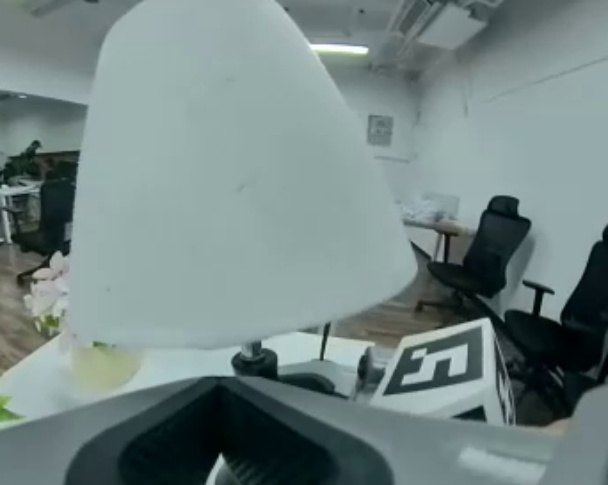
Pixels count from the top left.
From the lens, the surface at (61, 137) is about 3157 millimeters away.
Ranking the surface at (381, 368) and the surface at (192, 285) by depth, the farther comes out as the surface at (381, 368).
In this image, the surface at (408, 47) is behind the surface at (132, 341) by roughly 3210 millimeters.
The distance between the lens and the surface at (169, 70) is 97 millimeters.
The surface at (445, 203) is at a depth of 2704 millimeters.
